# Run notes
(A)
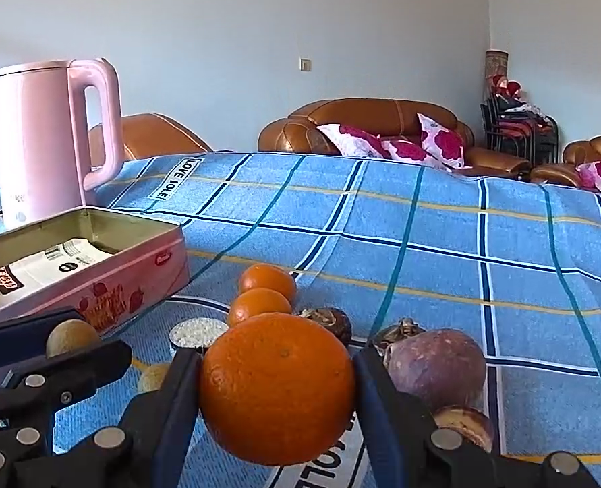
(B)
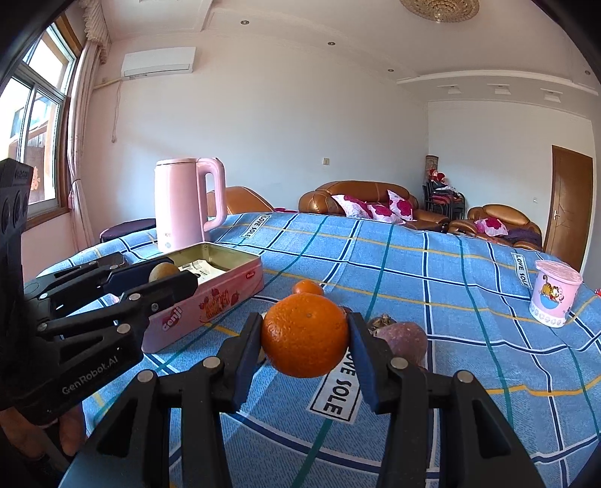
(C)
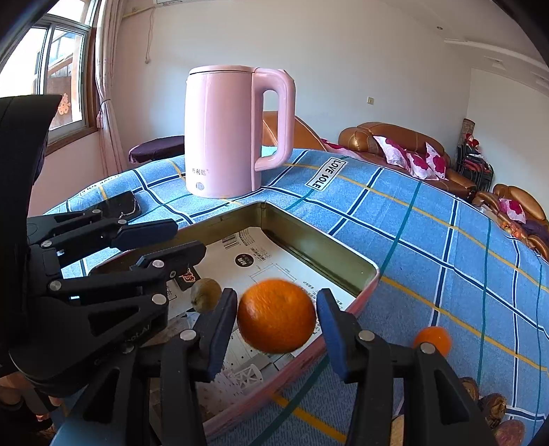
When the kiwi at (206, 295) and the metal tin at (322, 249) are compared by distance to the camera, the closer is the kiwi.
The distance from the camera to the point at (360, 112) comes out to 2.227 meters.
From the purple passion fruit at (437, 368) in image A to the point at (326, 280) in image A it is 0.170 meters.
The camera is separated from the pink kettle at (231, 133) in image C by 0.297 meters.
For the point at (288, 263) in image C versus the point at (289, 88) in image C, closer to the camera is the point at (288, 263) in image C.
